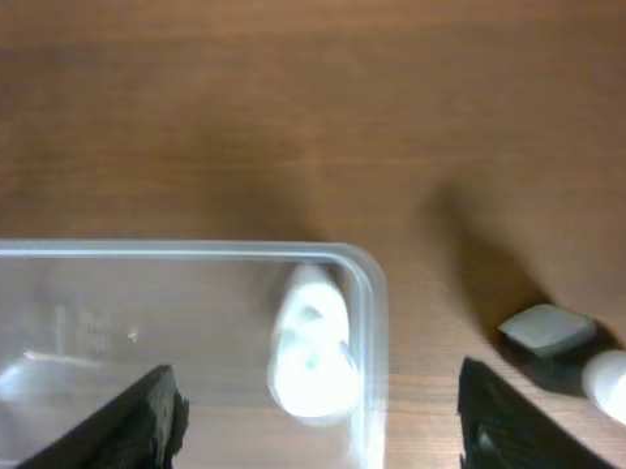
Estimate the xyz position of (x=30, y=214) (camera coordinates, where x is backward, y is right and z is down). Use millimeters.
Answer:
(-301, -207, -15)

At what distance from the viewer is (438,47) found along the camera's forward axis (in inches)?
11.45

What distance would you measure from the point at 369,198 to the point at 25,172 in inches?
9.85

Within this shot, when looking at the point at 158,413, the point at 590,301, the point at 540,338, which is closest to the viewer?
the point at 158,413

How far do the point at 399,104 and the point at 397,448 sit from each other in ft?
0.788

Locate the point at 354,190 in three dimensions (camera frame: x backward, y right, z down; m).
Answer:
(-0.294, 0.028, -0.030)

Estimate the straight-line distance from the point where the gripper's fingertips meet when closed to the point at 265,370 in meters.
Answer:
0.215

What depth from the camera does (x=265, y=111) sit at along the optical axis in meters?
0.295

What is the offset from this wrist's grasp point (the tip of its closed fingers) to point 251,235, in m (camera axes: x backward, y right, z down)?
(-0.202, -0.041, -0.034)

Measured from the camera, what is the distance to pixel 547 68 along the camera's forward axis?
289 millimetres

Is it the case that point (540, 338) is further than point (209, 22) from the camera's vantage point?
No

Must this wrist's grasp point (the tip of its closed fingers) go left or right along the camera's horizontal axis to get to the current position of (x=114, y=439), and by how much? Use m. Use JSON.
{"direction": "left", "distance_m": 0.028}

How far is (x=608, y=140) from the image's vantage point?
0.289 metres

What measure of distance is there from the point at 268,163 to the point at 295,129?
30mm

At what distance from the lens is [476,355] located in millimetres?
295

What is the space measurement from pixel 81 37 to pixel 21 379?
25.5cm

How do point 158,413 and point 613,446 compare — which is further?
point 613,446

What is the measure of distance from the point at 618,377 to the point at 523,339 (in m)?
0.070

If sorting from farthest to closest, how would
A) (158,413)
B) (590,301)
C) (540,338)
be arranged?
(590,301) → (540,338) → (158,413)

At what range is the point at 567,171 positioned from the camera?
29.0 centimetres

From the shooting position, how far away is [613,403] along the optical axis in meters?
0.193

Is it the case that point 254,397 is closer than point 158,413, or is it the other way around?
point 158,413

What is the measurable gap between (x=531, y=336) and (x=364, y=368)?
108 millimetres

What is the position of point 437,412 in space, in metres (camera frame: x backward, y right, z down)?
(-0.296, 0.087, 0.124)

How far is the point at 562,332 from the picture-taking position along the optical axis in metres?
0.242

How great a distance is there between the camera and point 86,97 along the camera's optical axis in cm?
29.9

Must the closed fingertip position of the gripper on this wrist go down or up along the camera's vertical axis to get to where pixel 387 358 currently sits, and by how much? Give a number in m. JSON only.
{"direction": "down", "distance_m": 0.052}
